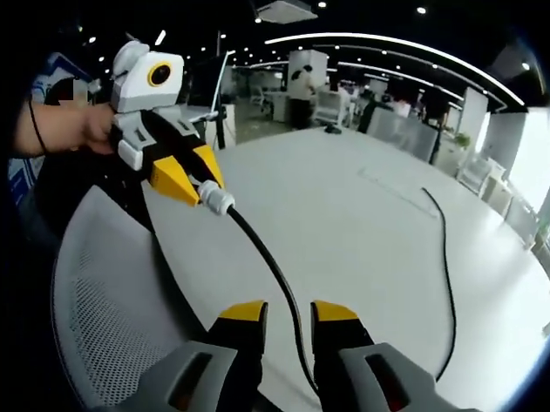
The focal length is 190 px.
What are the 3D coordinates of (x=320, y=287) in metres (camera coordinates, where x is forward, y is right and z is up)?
(0.254, 0.068, -0.122)

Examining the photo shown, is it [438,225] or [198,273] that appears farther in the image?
[438,225]

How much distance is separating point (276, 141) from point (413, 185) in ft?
1.911

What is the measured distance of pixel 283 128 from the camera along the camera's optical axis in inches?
141.71

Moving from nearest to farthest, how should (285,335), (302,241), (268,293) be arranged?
(285,335) < (268,293) < (302,241)

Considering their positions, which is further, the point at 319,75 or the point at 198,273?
the point at 319,75

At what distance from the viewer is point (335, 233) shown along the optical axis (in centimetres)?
34.5

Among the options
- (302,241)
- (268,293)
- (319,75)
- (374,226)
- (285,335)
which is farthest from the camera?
(319,75)

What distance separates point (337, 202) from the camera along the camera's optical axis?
1.396 ft

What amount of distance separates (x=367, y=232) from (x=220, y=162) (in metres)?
0.485

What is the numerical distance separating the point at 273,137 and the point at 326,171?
1.240ft

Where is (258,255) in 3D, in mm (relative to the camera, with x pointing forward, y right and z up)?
(299, -28, -83)

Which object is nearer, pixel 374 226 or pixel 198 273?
pixel 198 273

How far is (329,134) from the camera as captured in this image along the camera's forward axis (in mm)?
927

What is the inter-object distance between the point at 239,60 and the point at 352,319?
6273mm

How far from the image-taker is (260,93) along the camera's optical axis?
14.927 feet

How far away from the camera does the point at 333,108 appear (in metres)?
2.454

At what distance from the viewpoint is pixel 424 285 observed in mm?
234

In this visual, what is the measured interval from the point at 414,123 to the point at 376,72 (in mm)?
4339

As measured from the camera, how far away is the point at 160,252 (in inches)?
11.95

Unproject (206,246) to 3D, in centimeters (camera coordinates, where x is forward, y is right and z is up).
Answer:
(31.0, -12.4, -7.1)

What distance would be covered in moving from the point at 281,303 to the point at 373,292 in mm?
148

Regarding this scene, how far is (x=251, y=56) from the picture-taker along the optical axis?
423.9 centimetres
